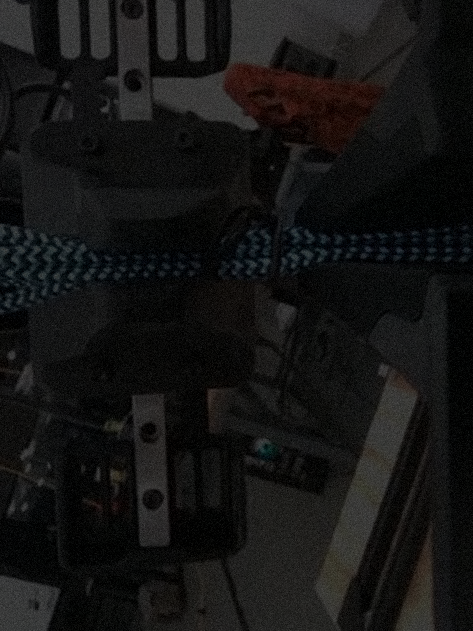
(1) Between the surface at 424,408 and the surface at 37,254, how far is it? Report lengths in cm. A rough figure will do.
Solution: 62
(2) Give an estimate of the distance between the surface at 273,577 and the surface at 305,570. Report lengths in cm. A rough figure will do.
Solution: 39
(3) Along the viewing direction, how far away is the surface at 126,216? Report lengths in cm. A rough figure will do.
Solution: 10
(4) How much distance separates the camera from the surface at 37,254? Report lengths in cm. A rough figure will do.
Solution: 10
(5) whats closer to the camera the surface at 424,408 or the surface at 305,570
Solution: surface at 424,408
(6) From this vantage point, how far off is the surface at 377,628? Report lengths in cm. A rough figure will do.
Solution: 60
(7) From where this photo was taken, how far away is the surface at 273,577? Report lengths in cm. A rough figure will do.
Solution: 291
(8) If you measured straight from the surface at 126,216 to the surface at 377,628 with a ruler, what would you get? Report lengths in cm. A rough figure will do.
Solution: 65
